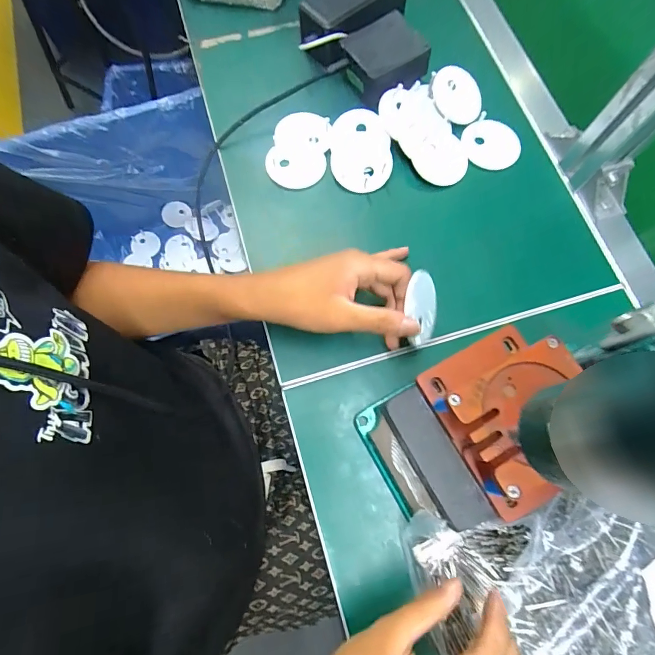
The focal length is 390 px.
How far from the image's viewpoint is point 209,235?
894 mm

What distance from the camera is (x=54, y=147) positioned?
641 mm

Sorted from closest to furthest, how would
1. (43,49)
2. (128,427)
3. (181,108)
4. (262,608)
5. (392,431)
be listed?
(128,427), (392,431), (262,608), (181,108), (43,49)

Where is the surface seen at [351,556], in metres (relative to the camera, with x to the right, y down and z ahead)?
(0.019, 0.184, 0.311)

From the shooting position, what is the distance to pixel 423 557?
0.298 metres

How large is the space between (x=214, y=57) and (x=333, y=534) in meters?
0.564

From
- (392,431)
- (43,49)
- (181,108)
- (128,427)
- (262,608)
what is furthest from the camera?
(43,49)

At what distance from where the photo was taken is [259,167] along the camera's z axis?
1.393 ft

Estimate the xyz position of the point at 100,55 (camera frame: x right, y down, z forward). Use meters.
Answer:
(-0.588, -0.702, 1.003)

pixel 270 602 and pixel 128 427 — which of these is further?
pixel 270 602

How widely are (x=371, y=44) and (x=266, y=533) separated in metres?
0.553

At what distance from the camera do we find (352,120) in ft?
1.309

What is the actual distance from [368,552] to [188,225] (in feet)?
2.594

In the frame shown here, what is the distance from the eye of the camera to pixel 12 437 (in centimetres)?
19.0

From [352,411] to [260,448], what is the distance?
180 mm

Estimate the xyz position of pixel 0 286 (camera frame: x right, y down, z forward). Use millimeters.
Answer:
(-176, -22, 209)

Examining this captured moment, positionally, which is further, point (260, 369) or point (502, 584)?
point (260, 369)

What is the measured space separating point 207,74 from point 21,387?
19.51 inches

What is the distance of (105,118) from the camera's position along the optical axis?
62.9 cm

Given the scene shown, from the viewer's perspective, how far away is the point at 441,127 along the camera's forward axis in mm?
404

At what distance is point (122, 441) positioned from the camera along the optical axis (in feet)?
0.858

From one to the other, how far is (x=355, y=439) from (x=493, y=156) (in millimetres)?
328

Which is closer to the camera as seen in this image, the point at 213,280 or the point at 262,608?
the point at 213,280
